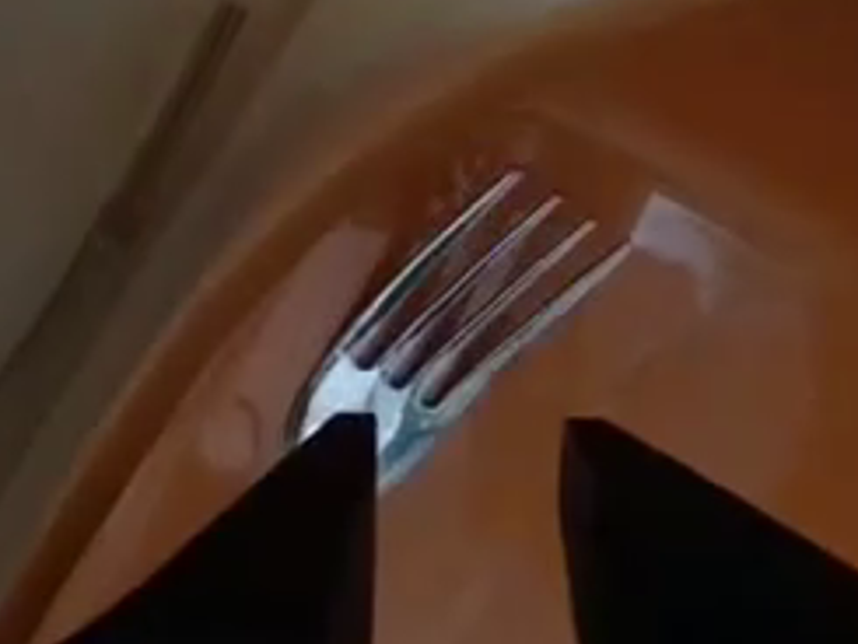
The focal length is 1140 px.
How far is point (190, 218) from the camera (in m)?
0.175
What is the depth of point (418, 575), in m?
0.194
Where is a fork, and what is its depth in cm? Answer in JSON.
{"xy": [414, 383], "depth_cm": 18.2}
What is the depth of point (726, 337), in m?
0.186
